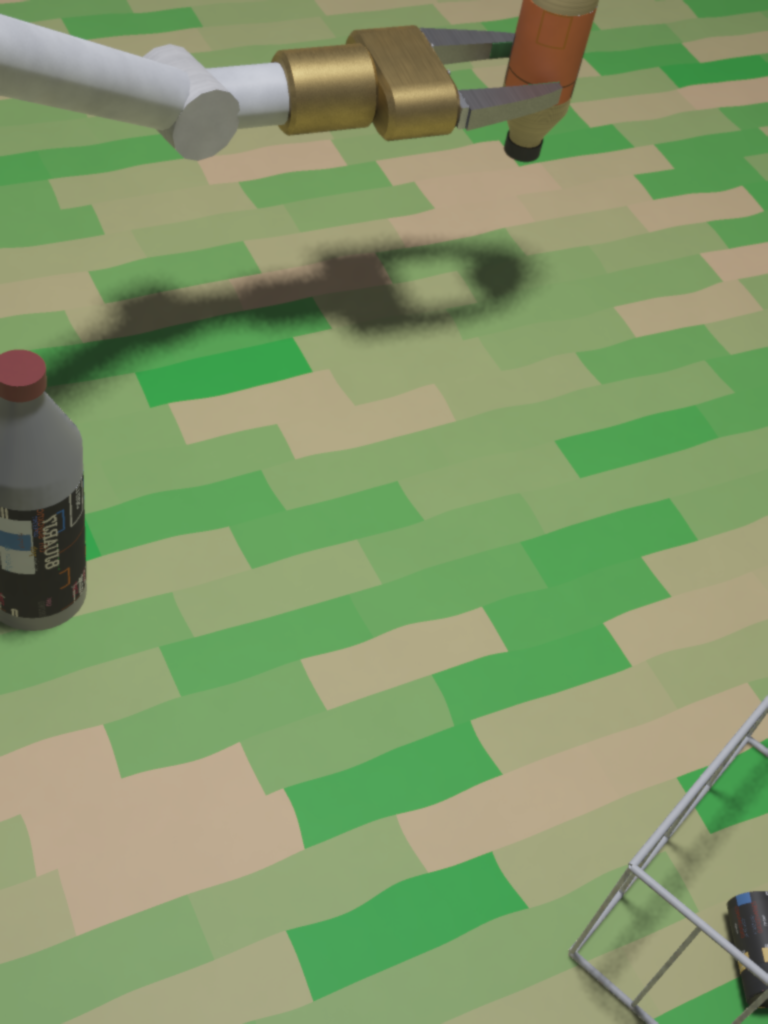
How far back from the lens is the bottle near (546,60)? Approximately 0.958 m
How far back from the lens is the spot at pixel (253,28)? Approximately 1.411 m
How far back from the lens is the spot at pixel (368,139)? Approximately 1.312 m
